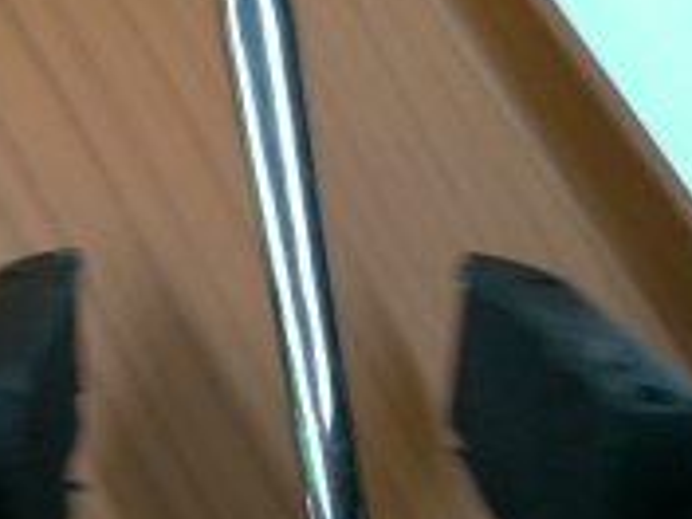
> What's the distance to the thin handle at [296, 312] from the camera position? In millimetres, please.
122 mm
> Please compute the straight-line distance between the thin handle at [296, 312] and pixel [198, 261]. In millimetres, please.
16 mm
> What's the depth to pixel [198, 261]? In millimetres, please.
121 mm
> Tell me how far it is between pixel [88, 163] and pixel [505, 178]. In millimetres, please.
61 mm
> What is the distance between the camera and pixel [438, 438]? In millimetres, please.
121 mm
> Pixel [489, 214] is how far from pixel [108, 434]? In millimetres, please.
63 mm
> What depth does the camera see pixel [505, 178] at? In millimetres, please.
132 mm
